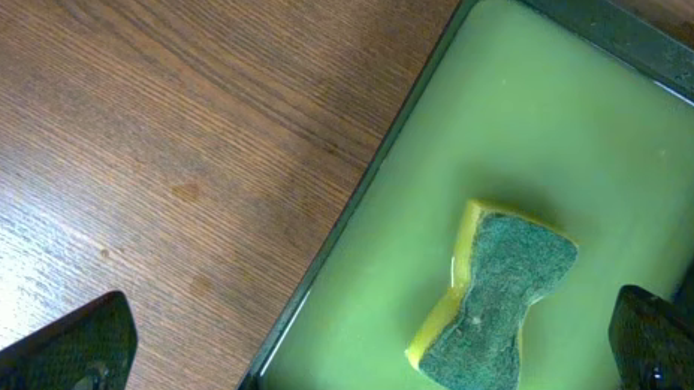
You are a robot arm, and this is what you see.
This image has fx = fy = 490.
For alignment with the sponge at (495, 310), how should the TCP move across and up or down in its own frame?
Move the gripper 5.9cm right and 10.5cm down.
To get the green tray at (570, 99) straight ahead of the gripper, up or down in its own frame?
It's down in the gripper's frame.
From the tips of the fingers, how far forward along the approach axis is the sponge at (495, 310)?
Roughly 10.7cm ahead of the tips.
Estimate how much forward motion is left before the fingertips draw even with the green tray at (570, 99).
Approximately 17.5cm.
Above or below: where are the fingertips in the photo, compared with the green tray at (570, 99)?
The fingertips appear below the green tray at (570, 99) in the photo.
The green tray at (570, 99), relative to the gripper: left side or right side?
Looks like right.
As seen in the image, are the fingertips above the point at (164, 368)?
Yes.
